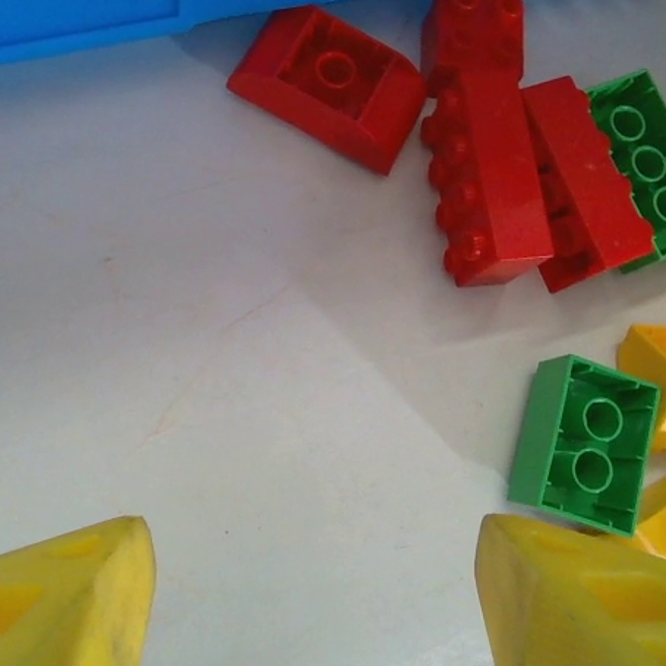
Is the green lego at x=583, y=450 lost if only the left half of the frame is kept?
yes
Which way, right or left, would I slide the gripper in a photo edit to move it away from the red lego at x=472, y=31?
left
Which way would a fan aimed from the red studded plastic brick at x=312, y=69 at the green lego at x=583, y=450 push the air, right or left as seen by the camera?
right
Would it be a mistake to describe the red lego at x=472, y=31 as being to the right of the red studded plastic brick at x=312, y=69 in this photo?
no
